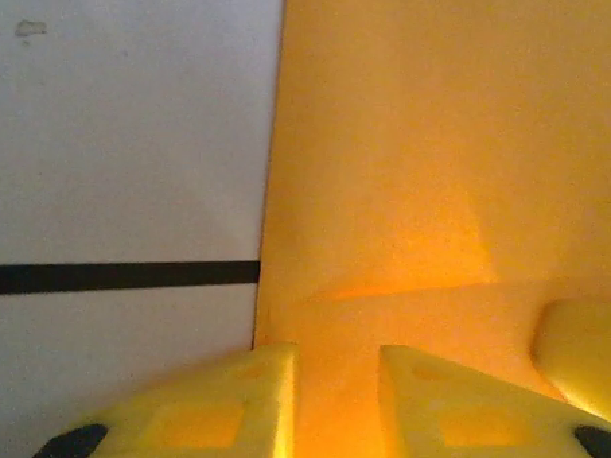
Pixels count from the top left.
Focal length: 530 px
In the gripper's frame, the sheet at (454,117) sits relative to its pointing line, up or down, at 1.2 inches up.
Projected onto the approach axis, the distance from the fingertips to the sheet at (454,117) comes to 1.7 inches.
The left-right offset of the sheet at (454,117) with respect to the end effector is 1.0 inches right.
